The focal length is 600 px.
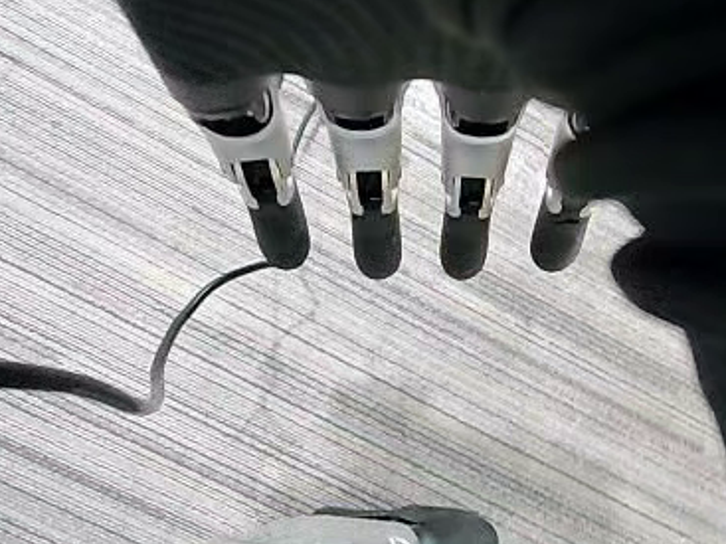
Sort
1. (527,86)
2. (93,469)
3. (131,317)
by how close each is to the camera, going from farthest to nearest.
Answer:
(131,317) > (93,469) > (527,86)

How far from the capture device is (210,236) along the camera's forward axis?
1.989 ft

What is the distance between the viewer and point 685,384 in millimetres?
598

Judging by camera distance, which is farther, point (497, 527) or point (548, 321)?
point (548, 321)

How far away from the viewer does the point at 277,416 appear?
0.555 meters

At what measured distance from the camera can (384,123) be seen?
5.90 inches

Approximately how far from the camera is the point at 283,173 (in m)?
0.161

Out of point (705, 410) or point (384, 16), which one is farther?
point (705, 410)

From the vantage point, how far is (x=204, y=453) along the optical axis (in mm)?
538

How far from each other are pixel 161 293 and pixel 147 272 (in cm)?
2.4

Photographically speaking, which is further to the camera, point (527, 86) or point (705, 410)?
point (705, 410)

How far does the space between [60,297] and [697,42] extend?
1.981 feet

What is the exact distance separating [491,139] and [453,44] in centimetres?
6.9

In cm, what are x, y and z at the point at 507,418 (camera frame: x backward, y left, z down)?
(-57.1, -14.4, 14.5)

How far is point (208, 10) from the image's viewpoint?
0.261 ft

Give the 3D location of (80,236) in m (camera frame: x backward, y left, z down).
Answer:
(-0.593, 0.255, -0.028)

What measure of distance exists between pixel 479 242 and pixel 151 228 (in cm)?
48.4

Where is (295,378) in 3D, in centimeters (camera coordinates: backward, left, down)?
(-56.8, 6.3, 10.2)

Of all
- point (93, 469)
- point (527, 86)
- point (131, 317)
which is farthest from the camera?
point (131, 317)

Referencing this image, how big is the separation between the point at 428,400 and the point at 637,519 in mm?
246

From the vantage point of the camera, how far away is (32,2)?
0.665 meters

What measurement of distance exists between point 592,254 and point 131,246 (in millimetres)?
466

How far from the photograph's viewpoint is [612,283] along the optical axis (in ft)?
2.069
